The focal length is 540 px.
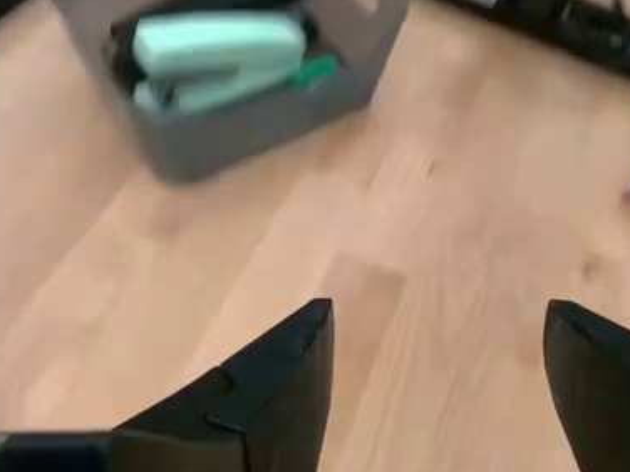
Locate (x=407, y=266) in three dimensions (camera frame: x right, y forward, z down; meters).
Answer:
(0.060, 0.344, 0.020)

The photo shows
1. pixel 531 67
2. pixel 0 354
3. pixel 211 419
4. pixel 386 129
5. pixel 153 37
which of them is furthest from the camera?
pixel 531 67

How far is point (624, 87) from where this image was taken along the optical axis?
452 millimetres

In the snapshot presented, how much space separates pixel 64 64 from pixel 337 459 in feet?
1.073

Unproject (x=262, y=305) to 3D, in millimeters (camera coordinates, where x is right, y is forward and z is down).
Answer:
(-30, 325, 40)

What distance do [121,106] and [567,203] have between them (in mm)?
302

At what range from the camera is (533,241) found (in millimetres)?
361

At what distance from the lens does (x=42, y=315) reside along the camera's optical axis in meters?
0.312

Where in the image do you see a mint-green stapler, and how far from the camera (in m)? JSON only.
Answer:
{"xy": [216, 44], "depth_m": 0.353}

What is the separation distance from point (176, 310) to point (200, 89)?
0.505ft

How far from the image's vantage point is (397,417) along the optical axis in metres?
0.296

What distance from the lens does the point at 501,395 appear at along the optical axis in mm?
305

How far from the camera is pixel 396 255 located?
0.347 m

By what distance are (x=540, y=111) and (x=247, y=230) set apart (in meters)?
0.259

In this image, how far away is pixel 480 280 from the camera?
0.343 m

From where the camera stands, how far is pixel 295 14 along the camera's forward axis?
41.5cm

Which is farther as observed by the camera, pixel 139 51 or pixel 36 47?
pixel 36 47

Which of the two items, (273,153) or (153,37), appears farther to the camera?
(273,153)
